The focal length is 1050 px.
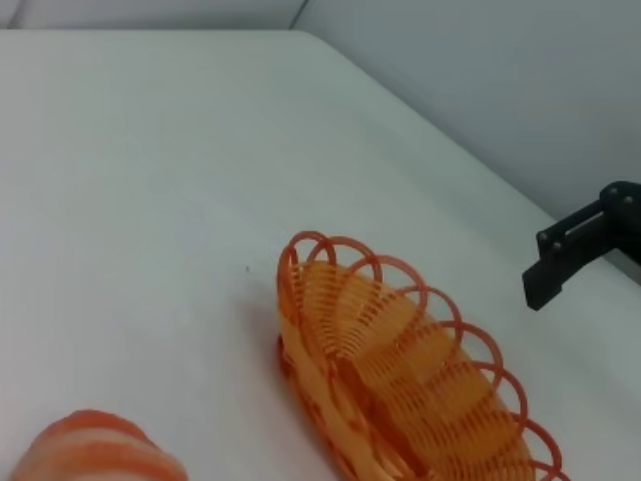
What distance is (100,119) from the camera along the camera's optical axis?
60.4 cm

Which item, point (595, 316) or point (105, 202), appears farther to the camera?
point (595, 316)

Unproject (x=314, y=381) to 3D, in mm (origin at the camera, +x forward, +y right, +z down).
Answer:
(453, -3, 61)

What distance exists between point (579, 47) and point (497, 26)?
2.89 inches

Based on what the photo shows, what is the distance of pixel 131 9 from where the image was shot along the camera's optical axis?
732 mm

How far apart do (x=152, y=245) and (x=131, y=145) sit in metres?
0.10

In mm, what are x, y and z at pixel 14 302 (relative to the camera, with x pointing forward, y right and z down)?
(430, -125, 25)

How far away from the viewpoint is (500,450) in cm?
48.0

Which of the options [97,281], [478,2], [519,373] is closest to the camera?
[97,281]

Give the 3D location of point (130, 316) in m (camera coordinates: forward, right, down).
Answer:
(0.466, -0.084, 0.034)

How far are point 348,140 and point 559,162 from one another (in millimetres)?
217

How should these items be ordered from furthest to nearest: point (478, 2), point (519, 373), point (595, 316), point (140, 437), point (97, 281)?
point (478, 2) > point (595, 316) > point (519, 373) > point (97, 281) > point (140, 437)

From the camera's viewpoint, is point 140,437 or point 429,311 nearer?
point 140,437

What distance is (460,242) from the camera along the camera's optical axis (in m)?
0.75

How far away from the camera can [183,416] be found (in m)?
0.43

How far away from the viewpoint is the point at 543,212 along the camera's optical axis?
913 mm

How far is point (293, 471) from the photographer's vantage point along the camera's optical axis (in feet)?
1.44

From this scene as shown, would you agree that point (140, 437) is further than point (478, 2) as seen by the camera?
No

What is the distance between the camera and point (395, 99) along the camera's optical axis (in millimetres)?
955

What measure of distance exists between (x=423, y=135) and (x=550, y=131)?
110 mm

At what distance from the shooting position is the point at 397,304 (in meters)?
0.52

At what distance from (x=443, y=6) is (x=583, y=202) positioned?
0.21 m

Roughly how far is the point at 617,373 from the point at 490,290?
3.97 inches
